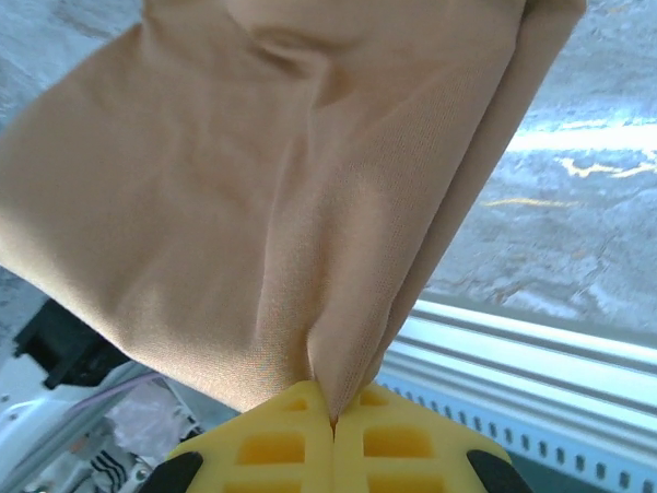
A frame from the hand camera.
Find the distance between the surface at <272, 89> and the camera. Answer in a sentence.
Answer: In camera coordinates, the surface at <272, 89> has a depth of 17.1 cm.
Give the 3D distance separating the surface at <272, 89> and the surface at <224, 452>. Answer in a sentence.
Answer: A straight line from the surface at <272, 89> to the surface at <224, 452> would be 14.2 cm long.
Could you work out the distance between the surface at <390, 454> and the surface at <637, 53>? Answer in a sentence.
Answer: The distance from the surface at <390, 454> to the surface at <637, 53> is 14.4 cm.
whether the surface at <46, 232> is farther from the viewer than the surface at <390, 454>
Answer: yes
Can you see whether the surface at <224, 452> or the surface at <348, 71> is farther from the camera? Answer in a sentence.
Answer: In this photo, of the surface at <224, 452> and the surface at <348, 71>, the more distant one is the surface at <348, 71>.
